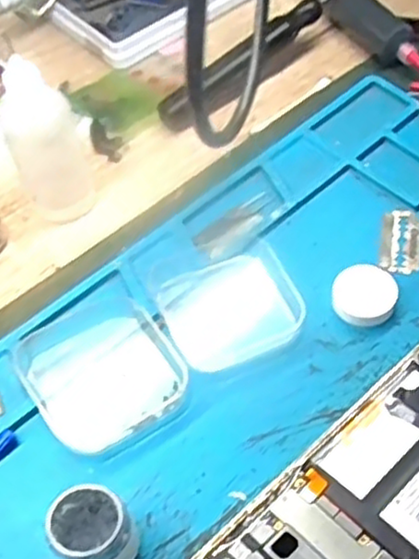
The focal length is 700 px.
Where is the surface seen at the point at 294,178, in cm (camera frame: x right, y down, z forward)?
(4.8, -5.4, 39.9)

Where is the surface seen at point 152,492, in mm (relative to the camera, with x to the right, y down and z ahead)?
(-24, 91, 294)

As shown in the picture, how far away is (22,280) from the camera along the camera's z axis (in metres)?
0.382

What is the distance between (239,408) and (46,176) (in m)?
0.161

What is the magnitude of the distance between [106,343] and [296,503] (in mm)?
119

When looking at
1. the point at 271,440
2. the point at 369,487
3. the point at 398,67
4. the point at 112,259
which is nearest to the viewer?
the point at 369,487

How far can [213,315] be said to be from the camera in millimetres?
348

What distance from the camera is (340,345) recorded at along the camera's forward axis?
33.5 cm

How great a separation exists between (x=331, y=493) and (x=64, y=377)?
0.133 meters

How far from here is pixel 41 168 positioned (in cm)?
38.5

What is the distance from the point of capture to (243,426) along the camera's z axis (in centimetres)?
31.2

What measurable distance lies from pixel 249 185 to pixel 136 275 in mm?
85

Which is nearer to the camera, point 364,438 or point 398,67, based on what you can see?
point 364,438

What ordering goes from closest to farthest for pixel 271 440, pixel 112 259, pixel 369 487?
pixel 369 487, pixel 271 440, pixel 112 259

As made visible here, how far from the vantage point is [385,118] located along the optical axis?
0.430 m

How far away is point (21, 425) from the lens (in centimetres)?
31.5

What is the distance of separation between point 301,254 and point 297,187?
0.044 metres

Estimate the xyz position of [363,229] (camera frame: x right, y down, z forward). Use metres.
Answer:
(0.083, -0.026, 0.380)

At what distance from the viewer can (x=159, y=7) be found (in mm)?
514

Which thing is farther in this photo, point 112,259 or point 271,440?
point 112,259

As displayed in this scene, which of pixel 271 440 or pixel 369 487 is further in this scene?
pixel 271 440

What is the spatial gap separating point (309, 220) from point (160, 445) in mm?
150

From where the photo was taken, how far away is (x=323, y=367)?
12.90 inches
